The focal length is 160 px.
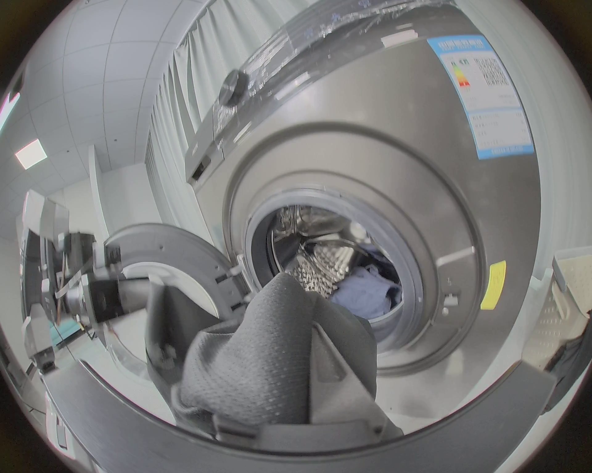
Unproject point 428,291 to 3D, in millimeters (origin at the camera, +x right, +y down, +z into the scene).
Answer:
(144, 62, 140)

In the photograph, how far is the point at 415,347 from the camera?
167mm

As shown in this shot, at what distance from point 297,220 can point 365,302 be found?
1.212ft

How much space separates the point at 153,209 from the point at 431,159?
4673 mm

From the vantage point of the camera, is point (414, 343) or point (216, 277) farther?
point (216, 277)

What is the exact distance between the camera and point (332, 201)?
0.568 ft

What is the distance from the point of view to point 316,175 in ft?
0.592

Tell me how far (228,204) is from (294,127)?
0.676 feet

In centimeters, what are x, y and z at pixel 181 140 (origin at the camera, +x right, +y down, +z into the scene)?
(-112.4, -93.1, 120.5)

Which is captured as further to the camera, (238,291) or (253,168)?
(238,291)

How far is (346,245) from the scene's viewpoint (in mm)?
510

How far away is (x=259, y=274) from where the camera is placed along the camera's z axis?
0.349 metres

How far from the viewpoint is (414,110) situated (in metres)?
0.091

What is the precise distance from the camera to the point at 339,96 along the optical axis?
0.119 m

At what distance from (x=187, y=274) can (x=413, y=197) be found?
0.407m

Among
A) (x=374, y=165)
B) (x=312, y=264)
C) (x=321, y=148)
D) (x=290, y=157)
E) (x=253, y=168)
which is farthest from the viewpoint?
(x=312, y=264)

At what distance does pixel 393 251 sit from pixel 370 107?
0.140 metres

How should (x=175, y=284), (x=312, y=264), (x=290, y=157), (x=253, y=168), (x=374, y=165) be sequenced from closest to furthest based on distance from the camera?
(x=374, y=165), (x=290, y=157), (x=253, y=168), (x=175, y=284), (x=312, y=264)

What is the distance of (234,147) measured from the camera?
223 millimetres

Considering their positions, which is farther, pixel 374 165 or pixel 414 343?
pixel 414 343

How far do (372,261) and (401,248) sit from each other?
36.4 centimetres

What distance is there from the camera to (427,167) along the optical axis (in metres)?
0.106

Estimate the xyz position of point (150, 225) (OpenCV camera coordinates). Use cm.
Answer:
(-31.8, -2.1, 27.1)
